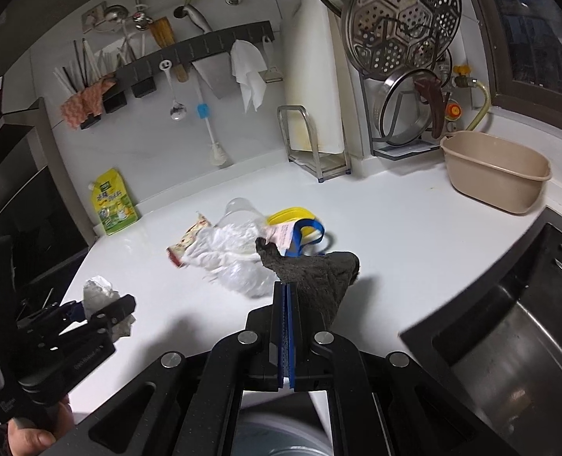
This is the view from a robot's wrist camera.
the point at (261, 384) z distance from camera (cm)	6.6
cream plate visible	no
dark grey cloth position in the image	(317, 277)
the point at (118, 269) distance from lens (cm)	41.2
